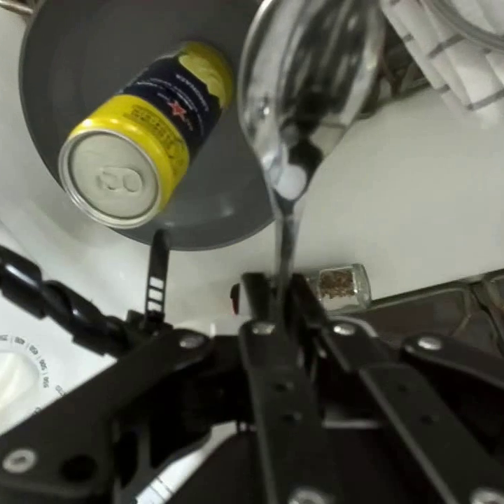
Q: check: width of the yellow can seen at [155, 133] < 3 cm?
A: No.
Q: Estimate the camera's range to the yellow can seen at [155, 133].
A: 243 mm.
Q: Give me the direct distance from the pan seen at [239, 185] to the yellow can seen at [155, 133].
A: 146 mm.
